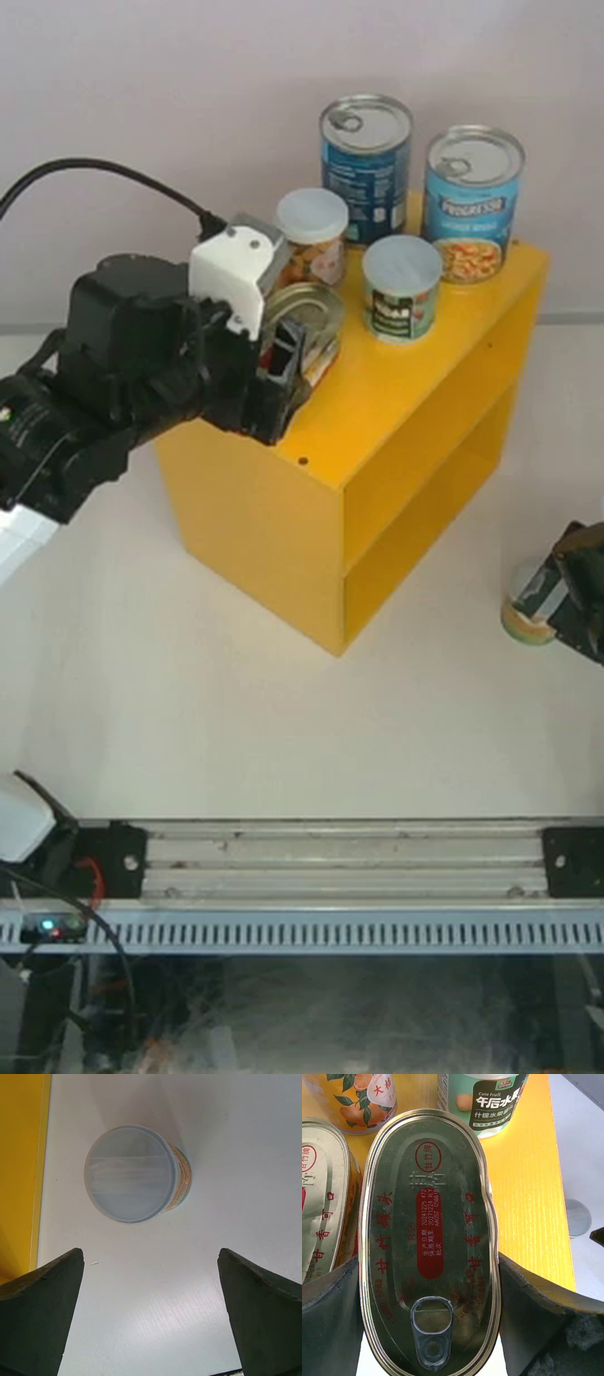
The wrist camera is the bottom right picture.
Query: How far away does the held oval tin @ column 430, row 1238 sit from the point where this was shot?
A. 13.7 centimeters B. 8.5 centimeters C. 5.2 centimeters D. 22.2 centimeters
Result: A
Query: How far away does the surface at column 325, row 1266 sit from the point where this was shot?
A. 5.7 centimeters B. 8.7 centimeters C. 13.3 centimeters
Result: C
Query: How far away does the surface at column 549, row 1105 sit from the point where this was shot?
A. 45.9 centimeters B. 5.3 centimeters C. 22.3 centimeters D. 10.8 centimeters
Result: C
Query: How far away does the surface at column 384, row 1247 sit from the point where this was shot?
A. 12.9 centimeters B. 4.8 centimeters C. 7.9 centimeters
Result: A
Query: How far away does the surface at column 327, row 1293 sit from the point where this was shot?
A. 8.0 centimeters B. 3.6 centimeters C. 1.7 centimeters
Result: A
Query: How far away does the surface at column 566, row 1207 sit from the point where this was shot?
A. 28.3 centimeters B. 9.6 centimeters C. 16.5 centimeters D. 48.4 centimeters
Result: D
